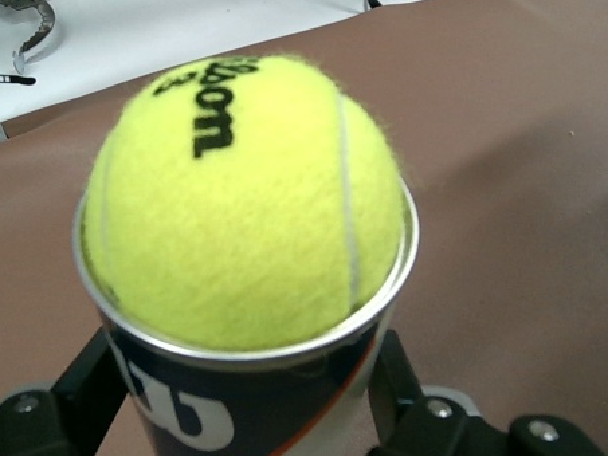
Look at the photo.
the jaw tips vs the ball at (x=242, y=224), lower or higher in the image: lower
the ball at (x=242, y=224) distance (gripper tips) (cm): 9
